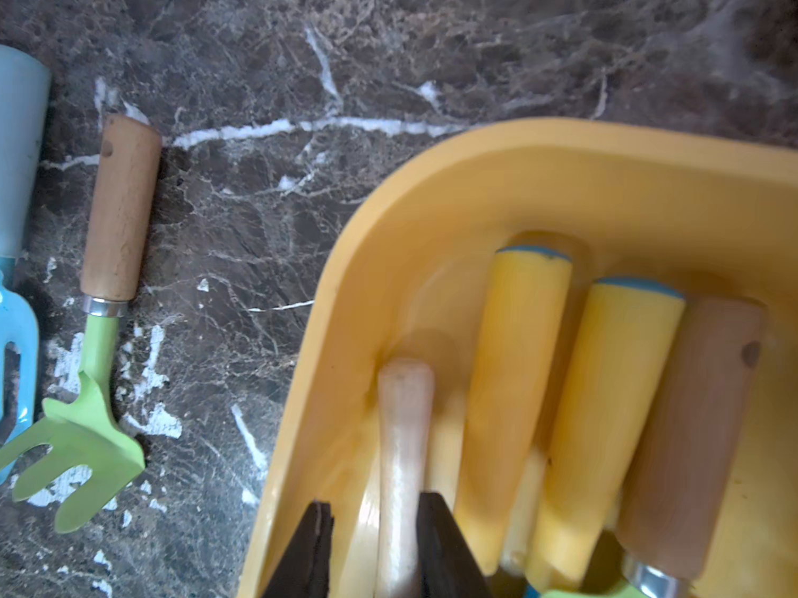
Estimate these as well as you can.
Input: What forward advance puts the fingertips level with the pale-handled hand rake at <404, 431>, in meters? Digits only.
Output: 0.04
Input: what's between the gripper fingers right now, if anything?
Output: A pale wooden handle
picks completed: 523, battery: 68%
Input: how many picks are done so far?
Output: 523 picks
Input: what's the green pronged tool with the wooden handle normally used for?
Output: Loosening or raking soil
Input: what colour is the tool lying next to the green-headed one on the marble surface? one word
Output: Blue
